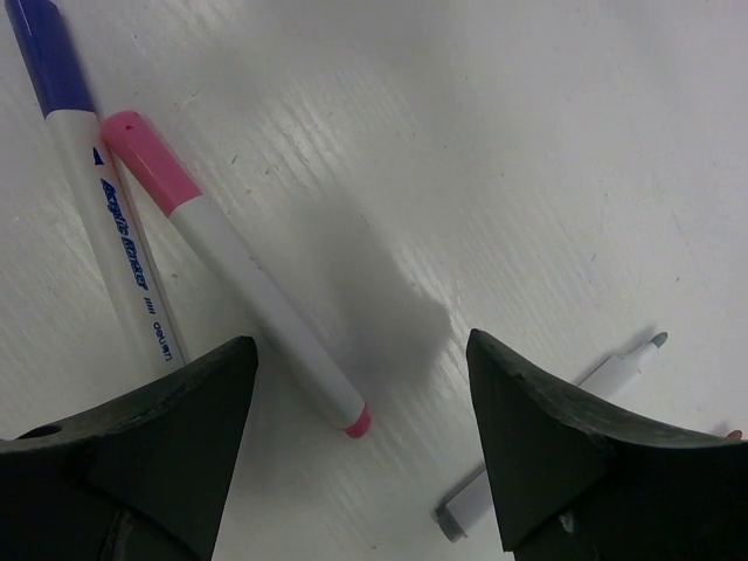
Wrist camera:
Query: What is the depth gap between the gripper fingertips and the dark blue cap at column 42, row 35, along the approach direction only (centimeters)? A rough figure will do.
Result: 5
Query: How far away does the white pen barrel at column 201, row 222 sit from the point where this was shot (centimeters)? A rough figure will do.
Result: 14
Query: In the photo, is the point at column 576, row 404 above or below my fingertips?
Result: below
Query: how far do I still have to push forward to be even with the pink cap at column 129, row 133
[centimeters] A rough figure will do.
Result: 3
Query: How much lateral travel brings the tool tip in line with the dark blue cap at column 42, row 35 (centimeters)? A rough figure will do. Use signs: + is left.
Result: 8
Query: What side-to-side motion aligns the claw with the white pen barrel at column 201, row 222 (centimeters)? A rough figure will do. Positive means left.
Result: 5
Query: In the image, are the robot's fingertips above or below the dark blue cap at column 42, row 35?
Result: below
